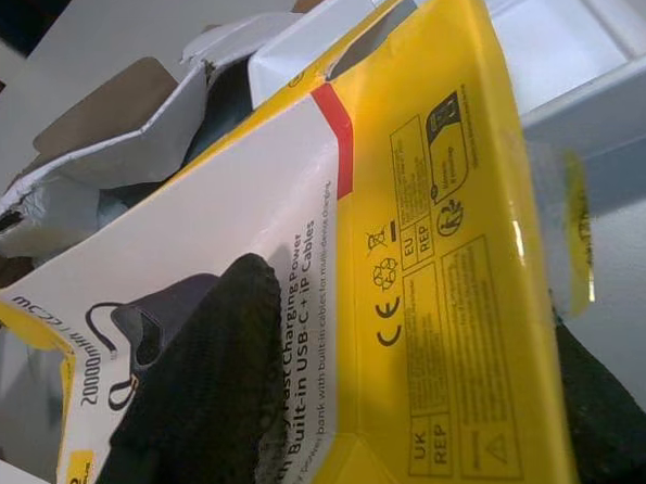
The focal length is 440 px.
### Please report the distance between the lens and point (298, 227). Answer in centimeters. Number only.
10.7

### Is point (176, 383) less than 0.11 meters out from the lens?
Yes.

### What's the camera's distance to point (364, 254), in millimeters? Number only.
87

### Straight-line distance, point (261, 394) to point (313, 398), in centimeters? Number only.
1.2

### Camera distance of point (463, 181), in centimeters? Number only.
6.7

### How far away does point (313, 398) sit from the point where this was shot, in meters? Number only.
0.087

